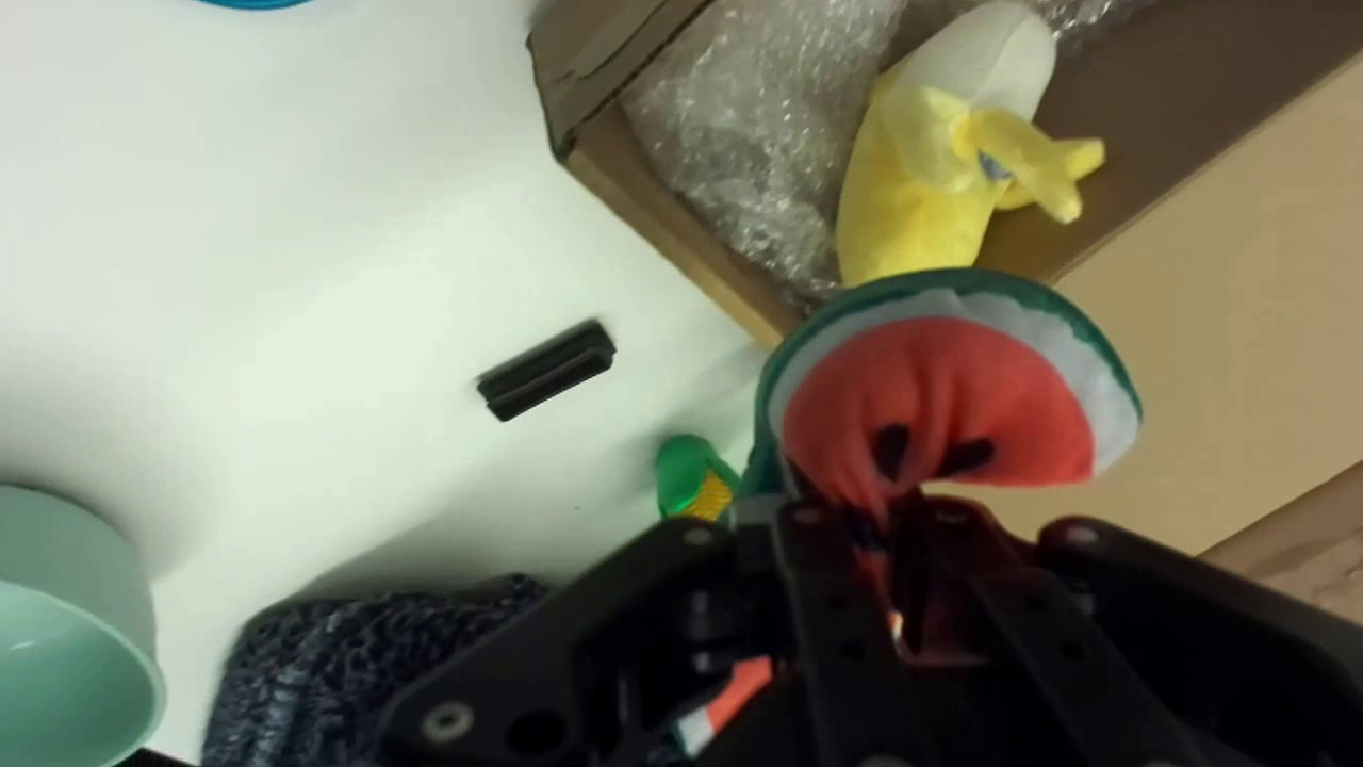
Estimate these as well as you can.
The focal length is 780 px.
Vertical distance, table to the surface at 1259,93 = 96 mm
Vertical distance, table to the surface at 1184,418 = 118 mm
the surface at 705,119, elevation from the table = 76 mm
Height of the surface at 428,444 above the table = 0 mm
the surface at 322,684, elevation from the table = 52 mm
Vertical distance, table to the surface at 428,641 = 66 mm
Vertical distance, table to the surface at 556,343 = 0 mm
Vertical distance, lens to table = 323 mm
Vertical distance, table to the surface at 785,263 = 86 mm
